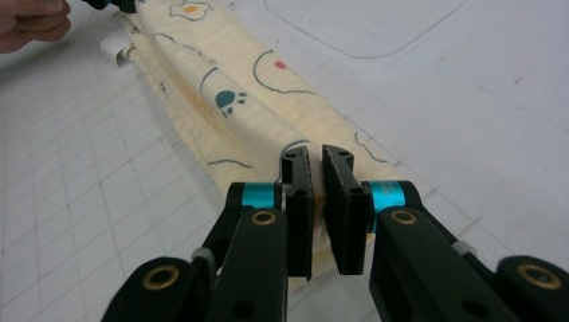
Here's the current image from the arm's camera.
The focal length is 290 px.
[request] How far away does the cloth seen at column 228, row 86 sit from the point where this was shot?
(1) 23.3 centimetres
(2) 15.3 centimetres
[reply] (2)
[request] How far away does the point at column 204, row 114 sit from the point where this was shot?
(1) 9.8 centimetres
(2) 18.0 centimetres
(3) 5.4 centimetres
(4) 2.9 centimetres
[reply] (2)
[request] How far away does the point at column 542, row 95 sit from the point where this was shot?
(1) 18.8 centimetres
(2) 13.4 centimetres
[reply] (2)
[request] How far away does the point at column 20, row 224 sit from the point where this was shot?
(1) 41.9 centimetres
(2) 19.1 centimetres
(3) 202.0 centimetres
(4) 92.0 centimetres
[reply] (2)
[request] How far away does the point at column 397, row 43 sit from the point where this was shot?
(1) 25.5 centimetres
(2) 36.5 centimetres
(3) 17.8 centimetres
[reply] (3)
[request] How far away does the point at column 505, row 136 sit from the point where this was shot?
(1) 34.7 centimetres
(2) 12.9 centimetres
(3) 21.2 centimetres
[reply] (2)
